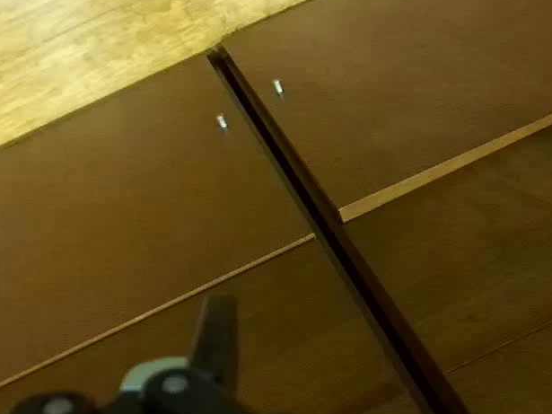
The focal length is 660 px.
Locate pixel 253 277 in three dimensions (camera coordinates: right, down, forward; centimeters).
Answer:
(-2.1, 6.8, 62.4)

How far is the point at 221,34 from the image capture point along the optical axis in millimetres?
1250

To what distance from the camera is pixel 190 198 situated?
2.631 ft

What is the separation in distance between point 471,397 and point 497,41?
542mm

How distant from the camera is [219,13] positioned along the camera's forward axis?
1232mm

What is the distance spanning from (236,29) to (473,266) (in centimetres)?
84.7

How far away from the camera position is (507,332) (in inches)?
18.22

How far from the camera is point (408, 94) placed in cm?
79.6

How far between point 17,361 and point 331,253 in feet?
1.074

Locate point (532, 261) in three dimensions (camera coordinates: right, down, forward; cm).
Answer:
(20.1, 4.3, 51.0)

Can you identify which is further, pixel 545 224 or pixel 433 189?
pixel 433 189

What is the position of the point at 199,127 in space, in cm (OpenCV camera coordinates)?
(-11.1, -11.4, 96.9)

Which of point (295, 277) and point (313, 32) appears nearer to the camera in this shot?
point (295, 277)

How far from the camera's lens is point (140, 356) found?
1.933 feet

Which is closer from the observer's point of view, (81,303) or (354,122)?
(81,303)

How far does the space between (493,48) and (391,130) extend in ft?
0.638

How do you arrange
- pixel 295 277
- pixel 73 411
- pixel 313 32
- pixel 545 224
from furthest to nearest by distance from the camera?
1. pixel 313 32
2. pixel 295 277
3. pixel 545 224
4. pixel 73 411

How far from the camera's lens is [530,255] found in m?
0.517

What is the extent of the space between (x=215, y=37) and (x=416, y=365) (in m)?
0.902

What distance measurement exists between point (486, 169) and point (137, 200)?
43.7cm

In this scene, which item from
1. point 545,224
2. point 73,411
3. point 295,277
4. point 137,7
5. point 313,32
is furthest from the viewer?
point 137,7

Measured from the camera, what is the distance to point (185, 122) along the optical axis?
1.002 m

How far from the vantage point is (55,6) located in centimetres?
117.5
